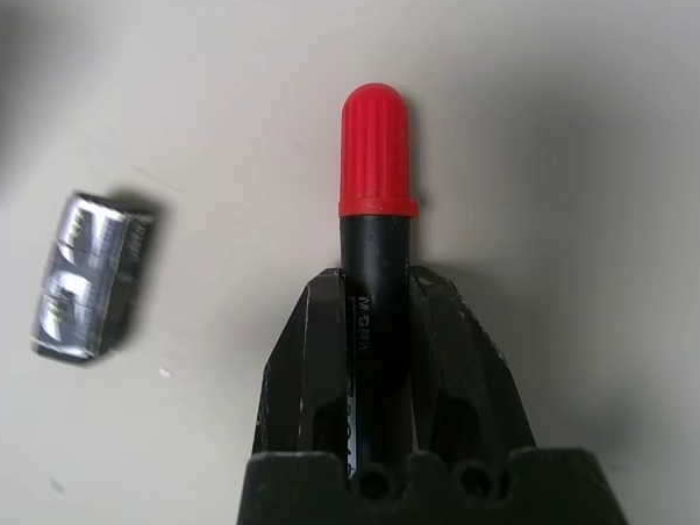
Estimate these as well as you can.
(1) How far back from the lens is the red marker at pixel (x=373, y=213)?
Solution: I'd say 11.1cm.
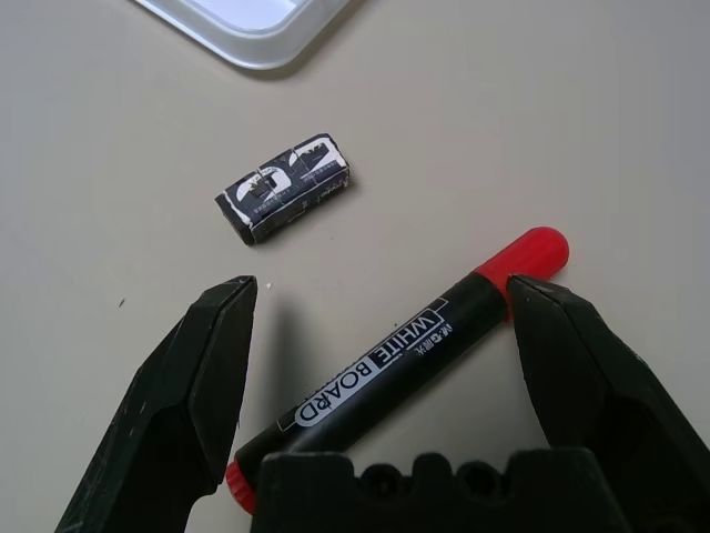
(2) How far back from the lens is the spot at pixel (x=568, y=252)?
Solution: I'd say 14.4cm.
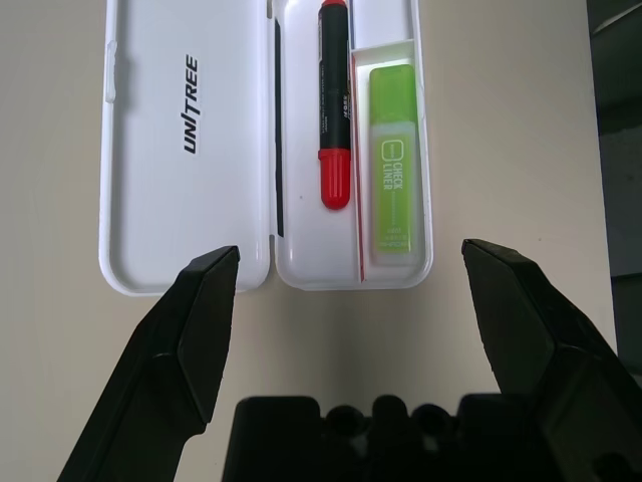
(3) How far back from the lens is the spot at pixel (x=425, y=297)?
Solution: I'd say 21.2cm.
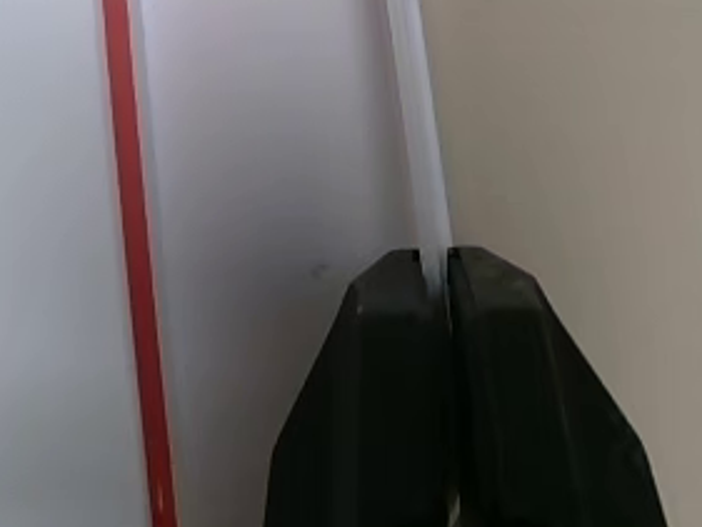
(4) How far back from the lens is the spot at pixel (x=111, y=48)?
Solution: I'd say 12.8cm.
